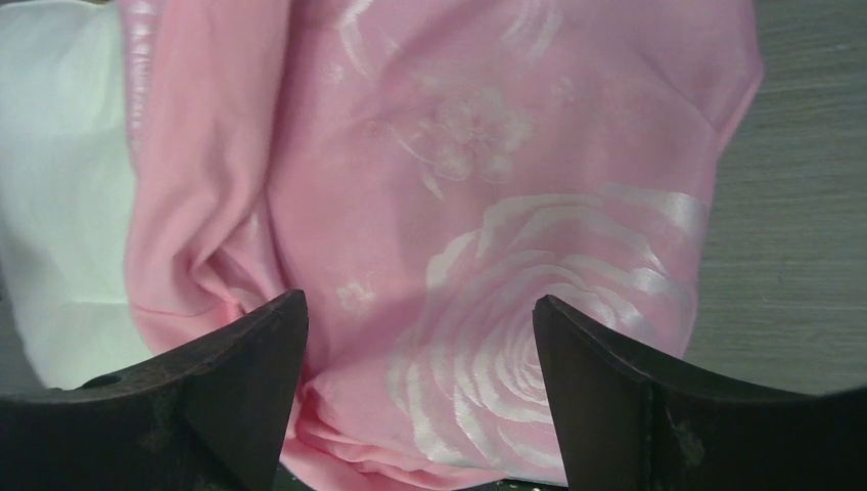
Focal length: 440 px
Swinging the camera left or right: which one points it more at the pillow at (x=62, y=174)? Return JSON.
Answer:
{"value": "left"}
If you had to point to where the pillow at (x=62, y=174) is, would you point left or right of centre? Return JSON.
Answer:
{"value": "left"}
